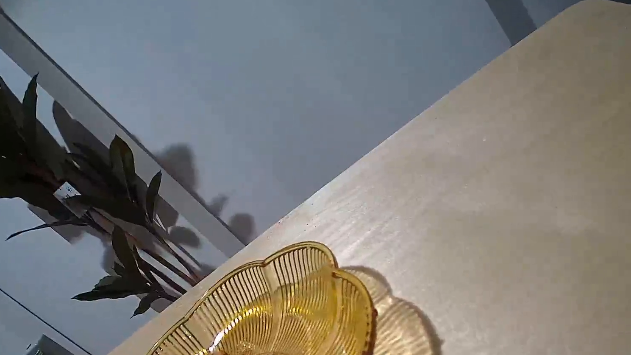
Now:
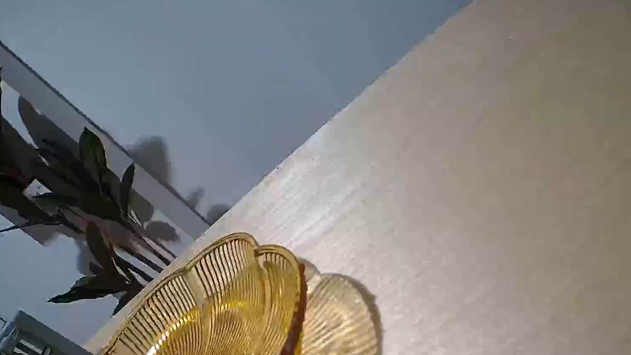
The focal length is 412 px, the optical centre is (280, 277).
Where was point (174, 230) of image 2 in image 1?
[196, 235]
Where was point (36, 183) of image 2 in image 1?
[66, 185]
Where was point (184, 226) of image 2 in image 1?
[207, 233]
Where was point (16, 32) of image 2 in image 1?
[52, 37]
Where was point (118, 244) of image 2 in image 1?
[141, 246]
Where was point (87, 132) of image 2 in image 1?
[117, 139]
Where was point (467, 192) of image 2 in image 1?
[413, 302]
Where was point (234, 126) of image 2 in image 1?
[259, 138]
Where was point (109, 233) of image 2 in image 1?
[133, 236]
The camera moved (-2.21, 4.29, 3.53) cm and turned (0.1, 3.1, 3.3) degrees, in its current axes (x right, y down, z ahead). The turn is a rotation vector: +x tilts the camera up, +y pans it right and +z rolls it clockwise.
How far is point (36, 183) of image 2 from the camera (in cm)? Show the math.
Same point in image 1: (66, 185)
Lens distortion: too large to triangulate
Depth: about 136.9 cm
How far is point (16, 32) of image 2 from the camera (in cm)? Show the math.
Same point in image 1: (52, 37)
Lens distortion: too large to triangulate
Depth: about 135.8 cm
